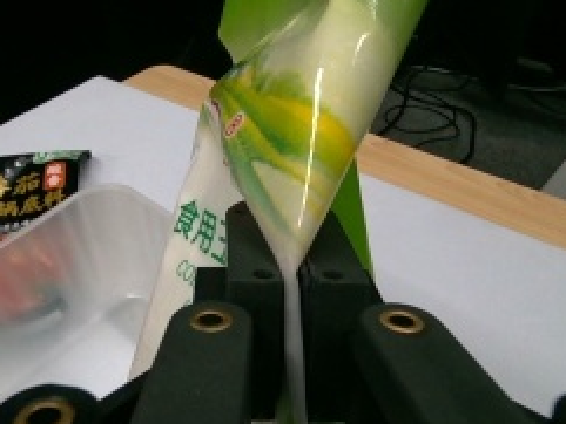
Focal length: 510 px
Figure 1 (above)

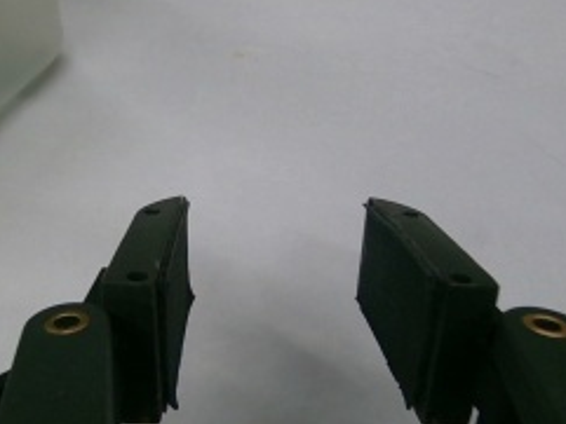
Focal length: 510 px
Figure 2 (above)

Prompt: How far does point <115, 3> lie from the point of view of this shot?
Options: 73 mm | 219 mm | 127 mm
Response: 219 mm

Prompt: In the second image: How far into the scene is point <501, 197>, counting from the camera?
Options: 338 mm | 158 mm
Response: 158 mm

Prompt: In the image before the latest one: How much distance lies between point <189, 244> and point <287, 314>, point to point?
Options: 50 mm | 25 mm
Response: 50 mm

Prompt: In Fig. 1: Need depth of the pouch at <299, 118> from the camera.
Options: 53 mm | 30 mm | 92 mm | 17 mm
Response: 92 mm

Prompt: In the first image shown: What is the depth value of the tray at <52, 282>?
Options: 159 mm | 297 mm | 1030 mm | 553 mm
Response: 297 mm

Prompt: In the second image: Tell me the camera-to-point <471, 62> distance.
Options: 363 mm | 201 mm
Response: 201 mm

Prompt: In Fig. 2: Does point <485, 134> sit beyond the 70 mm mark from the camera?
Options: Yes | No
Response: Yes

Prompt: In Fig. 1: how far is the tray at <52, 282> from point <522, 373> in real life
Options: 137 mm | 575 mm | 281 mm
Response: 281 mm

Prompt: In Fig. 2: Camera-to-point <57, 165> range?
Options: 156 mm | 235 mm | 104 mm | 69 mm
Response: 156 mm

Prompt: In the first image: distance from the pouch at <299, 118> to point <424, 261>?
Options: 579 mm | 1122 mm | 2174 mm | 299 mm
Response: 299 mm

